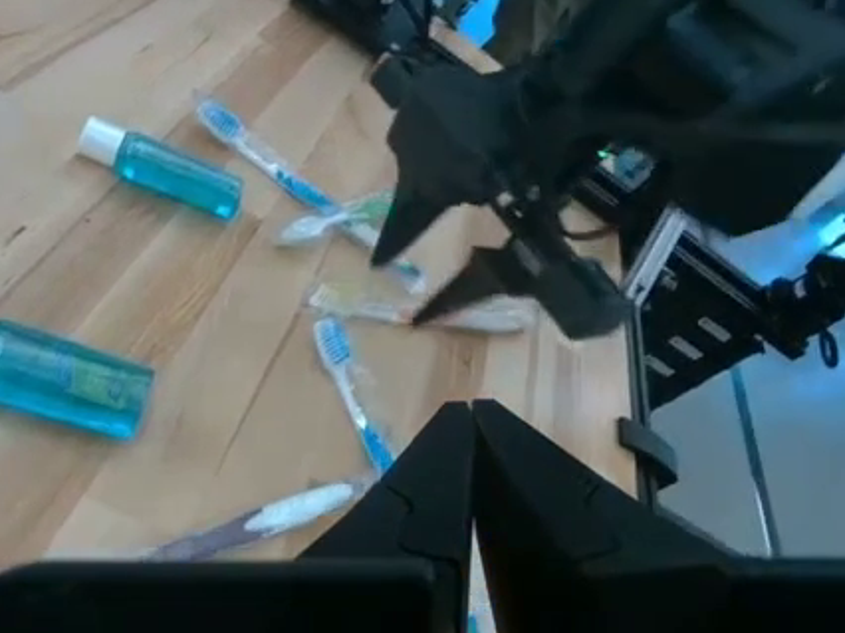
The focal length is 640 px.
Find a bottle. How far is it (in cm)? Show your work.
Pixel: (56, 374)
Edges: (15, 409), (37, 329)
Size in the image = √((37 - 15)² + (409 - 329)²) = 83 px
Real size ≈ 3.3 cm
Distance = focal length · real size / size in the image = 640 · 3.3 / 83 = 25.4 cm
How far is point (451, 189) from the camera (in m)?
0.271
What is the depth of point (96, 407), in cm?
26.7
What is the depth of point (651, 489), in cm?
47.4
